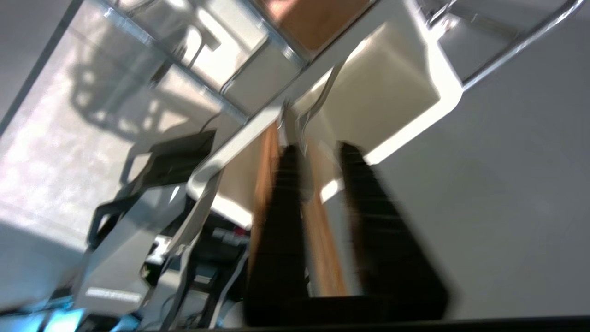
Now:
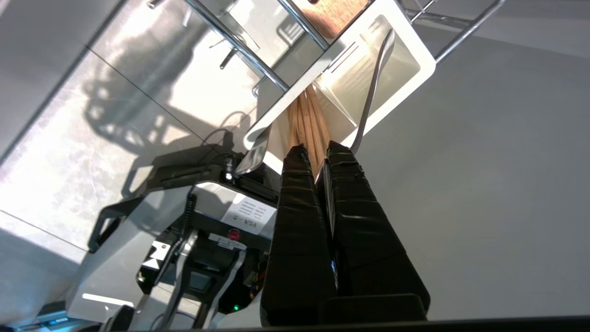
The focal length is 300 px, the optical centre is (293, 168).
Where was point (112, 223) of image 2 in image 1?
[110, 220]
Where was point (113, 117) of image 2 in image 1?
[102, 103]
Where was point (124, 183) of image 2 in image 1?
[122, 172]
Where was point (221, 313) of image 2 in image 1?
[229, 302]
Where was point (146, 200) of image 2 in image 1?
[143, 198]
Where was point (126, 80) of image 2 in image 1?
[112, 61]
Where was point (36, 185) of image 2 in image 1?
[29, 176]
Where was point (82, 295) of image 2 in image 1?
[86, 290]
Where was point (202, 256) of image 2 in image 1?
[207, 249]
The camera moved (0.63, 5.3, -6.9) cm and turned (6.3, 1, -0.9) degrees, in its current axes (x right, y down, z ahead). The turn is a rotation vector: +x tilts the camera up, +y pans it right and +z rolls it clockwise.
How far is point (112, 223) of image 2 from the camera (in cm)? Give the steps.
Same point in image 1: (110, 220)
Lens distortion: small
Corrected for the turn = (110, 220) rotated by (-6.3, -1, 0.9) degrees = (97, 252)
Shift in y = 252 - 223 = 29 px
Pixels from centre = 252 - 168 = 84 px
Depth = (focal length · move down - pixels from centre · move ahead) / shift = (300 · 5.3 - 84 · (-6.9)) / 29 = (1590 - (-579.6)) / 29 = 2169.6 / 29 = 74.8 cm
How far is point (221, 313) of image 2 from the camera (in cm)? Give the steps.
Same point in image 1: (229, 302)
Lens distortion: small
Corrected for the turn = (229, 302) rotated by (-6.3, -1, 0.9) degrees = (217, 343)
Shift in y = 343 - 313 = 30 px
Pixels from centre = 343 - 168 = 175 px
Depth = (focal length · move down - pixels from centre · move ahead) / shift = (300 · 5.3 - 175 · (-6.9)) / 30 = (1590 - (-1207.5)) / 30 = 2797.5 / 30 = 93.2 cm
